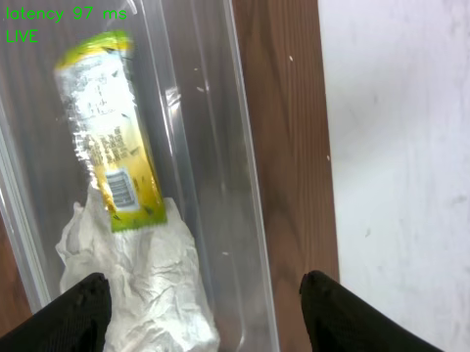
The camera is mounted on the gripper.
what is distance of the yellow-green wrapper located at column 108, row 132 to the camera 20.4 cm
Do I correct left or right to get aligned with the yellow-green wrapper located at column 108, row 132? left
